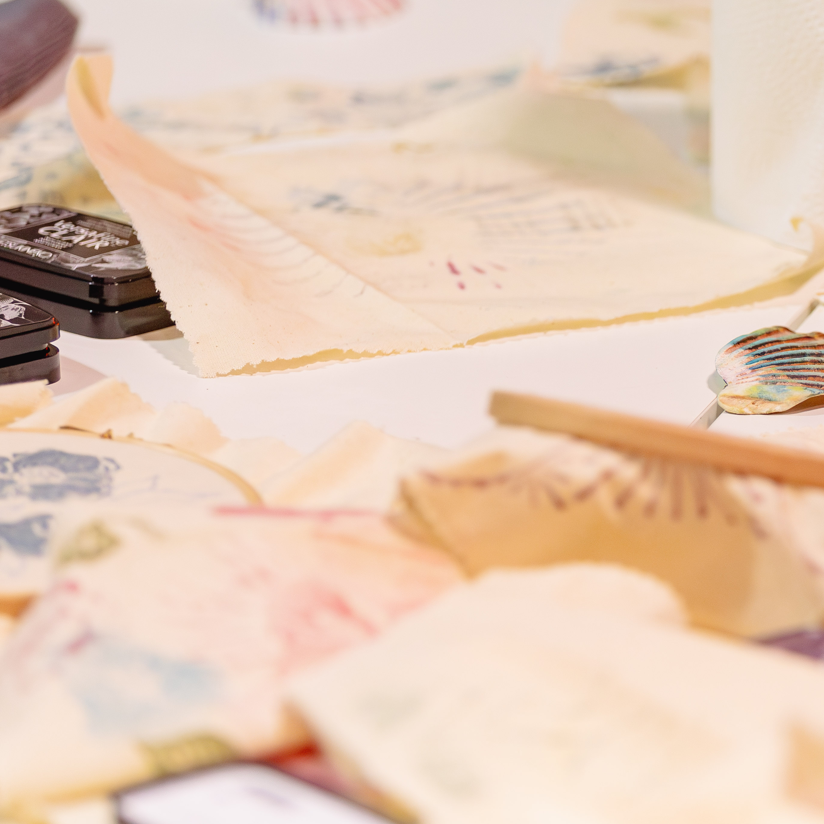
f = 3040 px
> Distance of the cream fabric swatch at column 421, row 230 from the lens?
Its depth is about 116.1 cm.
